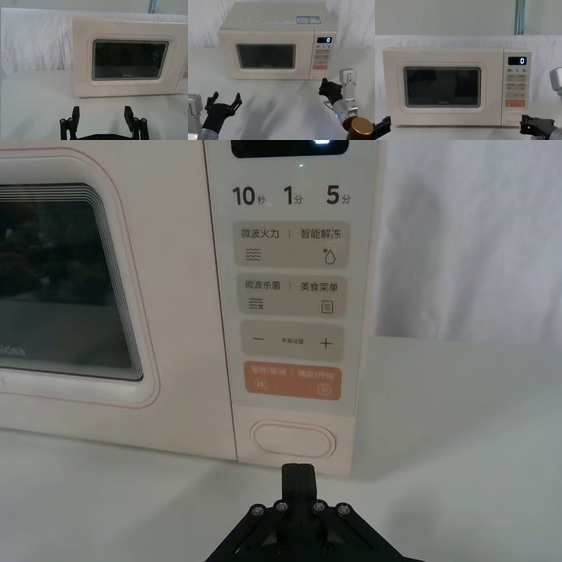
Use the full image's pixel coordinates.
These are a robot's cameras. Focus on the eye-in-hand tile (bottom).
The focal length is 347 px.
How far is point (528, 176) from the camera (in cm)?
42.2
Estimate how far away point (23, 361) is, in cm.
25.9
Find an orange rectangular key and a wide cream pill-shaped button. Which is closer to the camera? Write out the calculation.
Orange rectangular key: at (296, 382), depth ~ 21.0 cm
Wide cream pill-shaped button: at (294, 440), depth ~ 23.2 cm
Comparison: 21.0 < 23.2
Answer: orange rectangular key
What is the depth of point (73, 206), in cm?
19.0
